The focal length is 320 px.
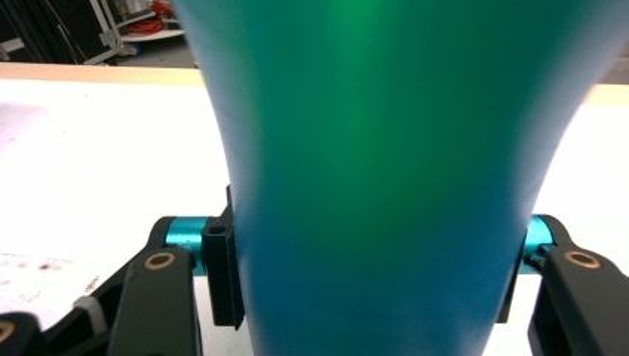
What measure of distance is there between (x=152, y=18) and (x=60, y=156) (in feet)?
9.772

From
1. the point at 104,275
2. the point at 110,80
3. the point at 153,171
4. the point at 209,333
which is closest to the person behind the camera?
the point at 209,333

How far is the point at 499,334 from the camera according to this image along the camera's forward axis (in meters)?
0.132

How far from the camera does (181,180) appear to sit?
215 millimetres

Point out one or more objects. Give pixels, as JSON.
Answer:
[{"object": "bottle", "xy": [371, 184]}]

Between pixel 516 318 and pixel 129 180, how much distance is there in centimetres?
23.3

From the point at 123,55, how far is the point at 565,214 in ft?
9.652

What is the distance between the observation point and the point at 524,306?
14.1 centimetres

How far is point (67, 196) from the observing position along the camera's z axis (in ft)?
0.675

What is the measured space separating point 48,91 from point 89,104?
70 mm

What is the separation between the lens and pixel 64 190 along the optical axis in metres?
0.211

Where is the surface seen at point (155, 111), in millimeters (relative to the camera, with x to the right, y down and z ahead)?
(-143, -59, 289)

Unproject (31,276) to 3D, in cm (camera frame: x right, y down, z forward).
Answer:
(-14.2, 5.0, 16.1)

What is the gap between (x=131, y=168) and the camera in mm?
227

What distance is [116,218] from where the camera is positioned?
0.624 ft

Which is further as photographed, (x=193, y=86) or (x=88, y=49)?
(x=88, y=49)

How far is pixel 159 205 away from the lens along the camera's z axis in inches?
7.78

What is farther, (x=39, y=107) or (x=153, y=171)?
(x=39, y=107)
